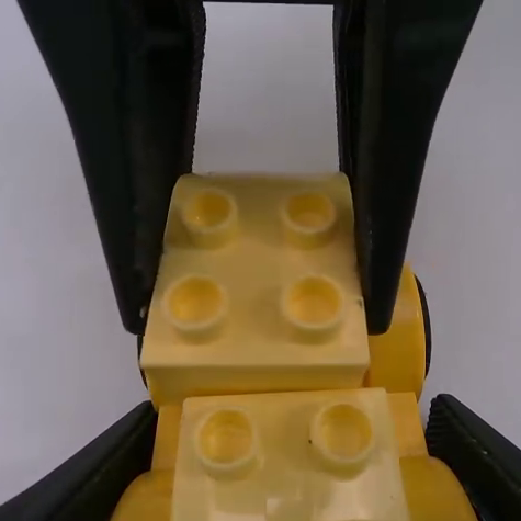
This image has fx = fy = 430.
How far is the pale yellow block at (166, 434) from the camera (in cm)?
6.6
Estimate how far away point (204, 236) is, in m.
0.07
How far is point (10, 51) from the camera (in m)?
0.22
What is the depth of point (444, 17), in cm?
5.2
